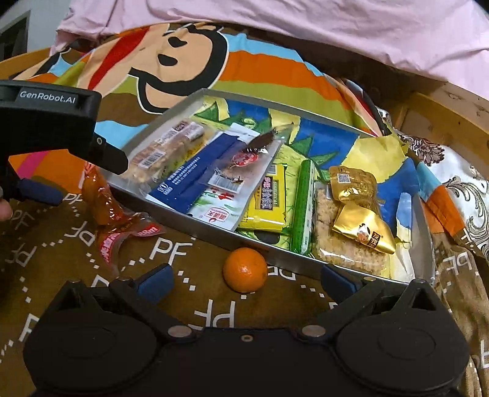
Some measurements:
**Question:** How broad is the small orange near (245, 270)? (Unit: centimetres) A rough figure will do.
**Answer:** 3 centimetres.

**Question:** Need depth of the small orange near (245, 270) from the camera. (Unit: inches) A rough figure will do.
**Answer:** 6 inches.

